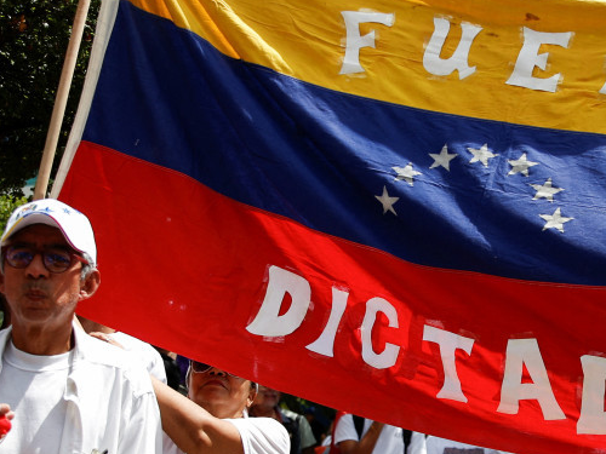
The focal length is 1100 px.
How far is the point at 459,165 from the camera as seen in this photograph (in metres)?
3.65

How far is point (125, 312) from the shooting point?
11.4 feet

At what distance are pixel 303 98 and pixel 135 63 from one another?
1.81 ft

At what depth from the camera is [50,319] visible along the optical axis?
2.98m

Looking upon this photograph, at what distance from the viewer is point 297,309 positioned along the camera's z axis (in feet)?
11.4

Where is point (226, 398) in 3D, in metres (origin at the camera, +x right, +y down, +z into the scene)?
(-0.28, 0.63, 4.03)

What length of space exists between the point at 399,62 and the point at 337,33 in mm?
230

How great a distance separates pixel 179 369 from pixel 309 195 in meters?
2.08

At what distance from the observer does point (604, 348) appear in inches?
133

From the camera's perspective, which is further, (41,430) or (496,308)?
(496,308)

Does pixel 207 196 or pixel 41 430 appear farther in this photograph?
pixel 207 196

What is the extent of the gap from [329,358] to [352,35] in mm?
1132

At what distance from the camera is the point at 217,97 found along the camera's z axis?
3.71 m

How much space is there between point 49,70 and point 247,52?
343 inches

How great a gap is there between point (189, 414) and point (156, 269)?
48 centimetres

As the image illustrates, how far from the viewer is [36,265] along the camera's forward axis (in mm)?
2967

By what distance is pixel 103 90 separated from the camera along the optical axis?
3.68 meters

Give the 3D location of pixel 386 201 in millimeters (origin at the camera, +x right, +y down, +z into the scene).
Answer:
(272, -83, 3591)

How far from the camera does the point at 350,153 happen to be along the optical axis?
364cm

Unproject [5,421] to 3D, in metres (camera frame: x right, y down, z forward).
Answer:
(-0.69, 0.46, 2.66)
